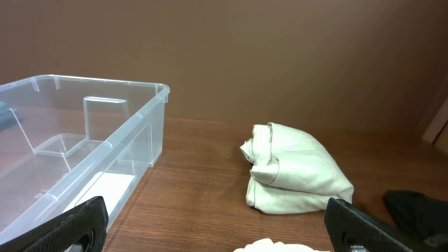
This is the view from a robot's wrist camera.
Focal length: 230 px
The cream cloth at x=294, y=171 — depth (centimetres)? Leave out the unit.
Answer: 32.8
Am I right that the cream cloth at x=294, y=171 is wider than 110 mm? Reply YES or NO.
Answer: YES
